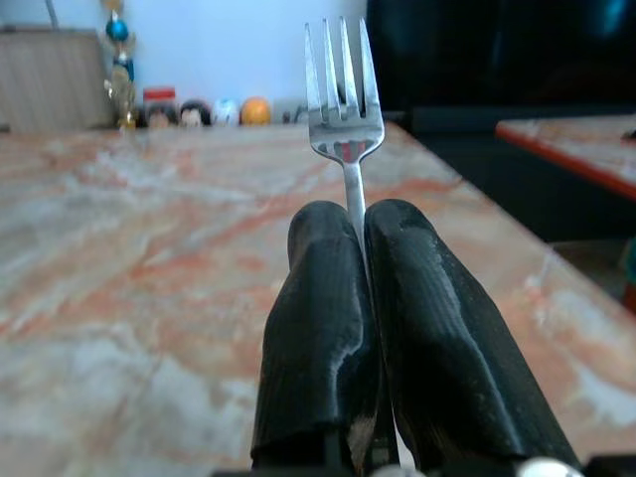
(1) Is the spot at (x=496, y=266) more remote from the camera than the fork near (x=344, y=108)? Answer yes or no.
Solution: yes
